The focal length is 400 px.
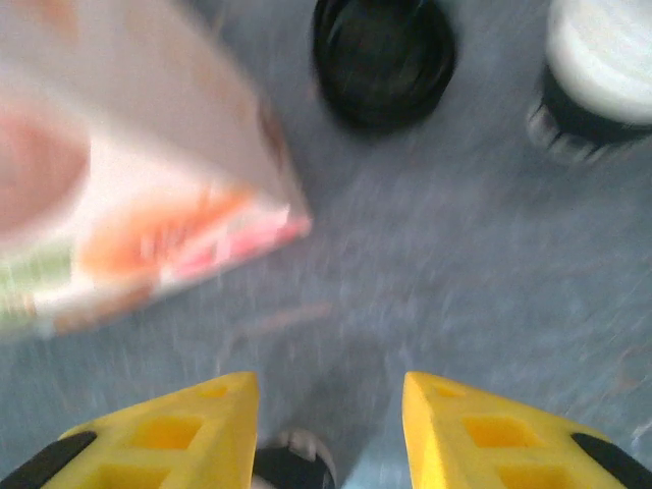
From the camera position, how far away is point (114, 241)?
16.9cm

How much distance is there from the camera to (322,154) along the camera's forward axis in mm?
302

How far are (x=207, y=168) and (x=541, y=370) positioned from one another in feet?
0.756

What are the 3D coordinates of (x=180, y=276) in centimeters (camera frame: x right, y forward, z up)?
(-10.2, 27.0, -2.4)

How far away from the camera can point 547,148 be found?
26.1 cm

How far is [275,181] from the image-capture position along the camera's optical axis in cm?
23.7

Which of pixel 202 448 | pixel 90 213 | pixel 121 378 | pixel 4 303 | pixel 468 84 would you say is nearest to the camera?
pixel 202 448

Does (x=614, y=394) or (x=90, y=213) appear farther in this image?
(x=614, y=394)

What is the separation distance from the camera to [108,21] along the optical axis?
0.127m

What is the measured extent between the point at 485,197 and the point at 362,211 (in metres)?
0.085

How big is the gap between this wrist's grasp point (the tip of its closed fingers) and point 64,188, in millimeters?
102

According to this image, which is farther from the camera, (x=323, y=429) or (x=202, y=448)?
(x=323, y=429)

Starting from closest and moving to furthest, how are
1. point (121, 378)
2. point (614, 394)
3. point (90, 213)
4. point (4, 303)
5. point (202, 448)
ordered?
point (202, 448) → point (90, 213) → point (4, 303) → point (614, 394) → point (121, 378)

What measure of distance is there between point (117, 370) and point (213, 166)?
0.245 metres

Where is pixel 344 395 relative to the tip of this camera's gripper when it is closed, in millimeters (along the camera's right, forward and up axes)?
(10, 182, -72)

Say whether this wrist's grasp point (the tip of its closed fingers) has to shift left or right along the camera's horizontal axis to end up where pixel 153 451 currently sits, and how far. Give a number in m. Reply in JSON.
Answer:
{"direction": "left", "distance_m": 0.027}

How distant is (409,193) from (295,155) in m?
0.092

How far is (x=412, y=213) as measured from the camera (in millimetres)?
280

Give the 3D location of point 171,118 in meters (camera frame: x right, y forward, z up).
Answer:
(-0.057, 0.143, 0.044)

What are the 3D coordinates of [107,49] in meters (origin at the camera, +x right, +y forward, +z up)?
(-0.068, 0.121, 0.059)

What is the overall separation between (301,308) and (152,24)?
0.647ft

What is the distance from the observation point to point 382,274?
0.918ft

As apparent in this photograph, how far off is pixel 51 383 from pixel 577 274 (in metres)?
0.416

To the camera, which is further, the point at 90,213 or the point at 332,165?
the point at 332,165

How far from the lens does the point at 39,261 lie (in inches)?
6.06

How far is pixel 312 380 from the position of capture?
0.283 metres

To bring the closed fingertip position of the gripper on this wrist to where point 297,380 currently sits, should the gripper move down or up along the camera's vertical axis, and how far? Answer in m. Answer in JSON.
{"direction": "down", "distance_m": 0.065}
